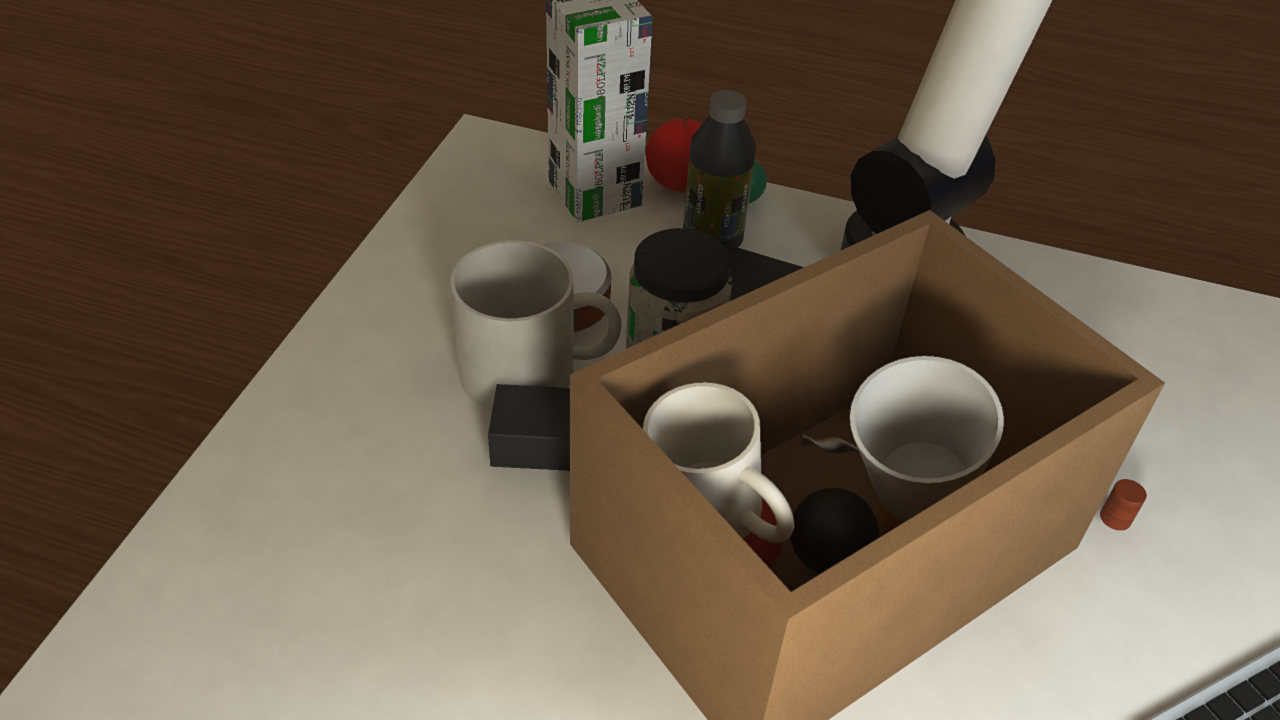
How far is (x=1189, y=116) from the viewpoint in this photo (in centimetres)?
245.6

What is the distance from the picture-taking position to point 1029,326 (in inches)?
29.78

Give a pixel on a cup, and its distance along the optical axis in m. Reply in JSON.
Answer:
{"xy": [924, 431], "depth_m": 0.765}

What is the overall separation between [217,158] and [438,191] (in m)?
1.30

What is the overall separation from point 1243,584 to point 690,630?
1.345 ft

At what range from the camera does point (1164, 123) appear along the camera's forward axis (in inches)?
95.74

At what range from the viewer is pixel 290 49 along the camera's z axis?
8.162 feet

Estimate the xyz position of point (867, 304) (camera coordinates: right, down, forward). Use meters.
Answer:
(0.162, -0.039, 0.815)

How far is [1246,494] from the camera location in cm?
85.8

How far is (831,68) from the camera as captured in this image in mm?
2530

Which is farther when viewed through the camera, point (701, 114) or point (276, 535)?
point (701, 114)

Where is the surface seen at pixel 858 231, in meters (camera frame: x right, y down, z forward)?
(0.191, -0.113, 1.005)

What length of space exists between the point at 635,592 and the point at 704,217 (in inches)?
15.40

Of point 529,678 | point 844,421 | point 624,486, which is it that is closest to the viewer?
point 624,486

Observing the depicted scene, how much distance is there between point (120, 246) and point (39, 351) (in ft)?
0.87

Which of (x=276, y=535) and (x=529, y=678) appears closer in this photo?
(x=529, y=678)

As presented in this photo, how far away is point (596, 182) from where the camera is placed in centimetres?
103.0

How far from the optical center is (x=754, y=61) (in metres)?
2.54
